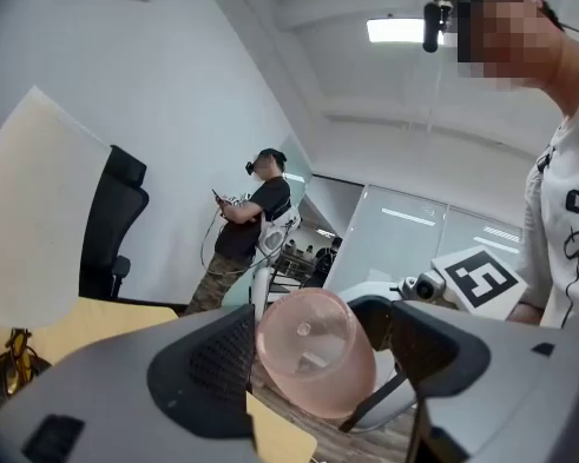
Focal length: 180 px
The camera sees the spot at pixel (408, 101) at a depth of 1.6 m.
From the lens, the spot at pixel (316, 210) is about 3.4 m away.
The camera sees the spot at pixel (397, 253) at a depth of 1.8 m.
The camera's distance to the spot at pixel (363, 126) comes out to 2.3 m.
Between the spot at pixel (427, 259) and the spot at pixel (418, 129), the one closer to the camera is the spot at pixel (427, 259).
